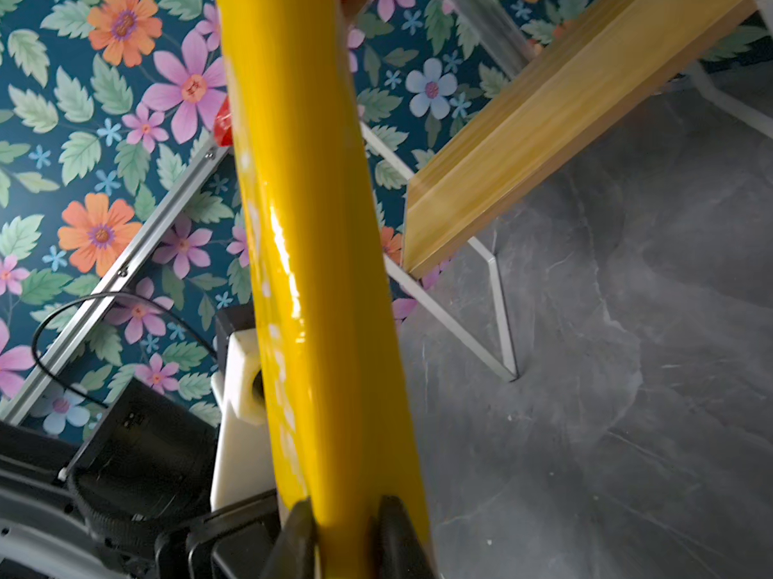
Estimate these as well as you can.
> How deep is the white frame bar @ (501, 363) relative to the fingertips, in the gripper's pointing direction?
28.3cm
> My fingers vs the white frame bar @ (501, 363): how far apart, left to right?
16.1cm to the right
